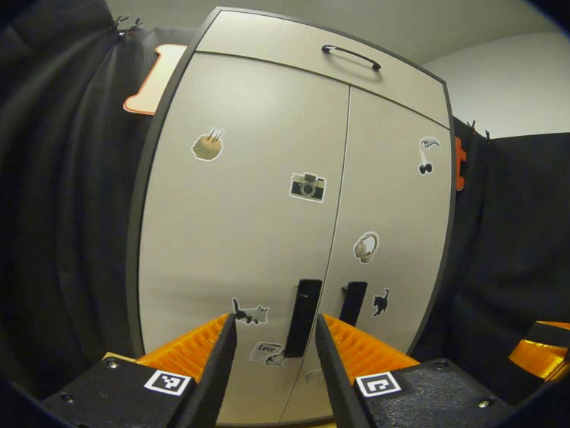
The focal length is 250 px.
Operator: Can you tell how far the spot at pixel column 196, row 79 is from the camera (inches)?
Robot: Roughly 9.9 in
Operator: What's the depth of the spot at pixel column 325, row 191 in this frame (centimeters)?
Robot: Roughly 29.6 cm
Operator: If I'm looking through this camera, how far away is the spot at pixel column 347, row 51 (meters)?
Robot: Roughly 0.299 m
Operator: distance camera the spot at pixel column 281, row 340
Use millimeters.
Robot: Roughly 289 mm
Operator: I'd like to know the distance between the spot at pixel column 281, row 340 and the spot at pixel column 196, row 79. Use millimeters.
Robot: Roughly 409 mm
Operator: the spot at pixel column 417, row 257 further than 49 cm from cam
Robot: No
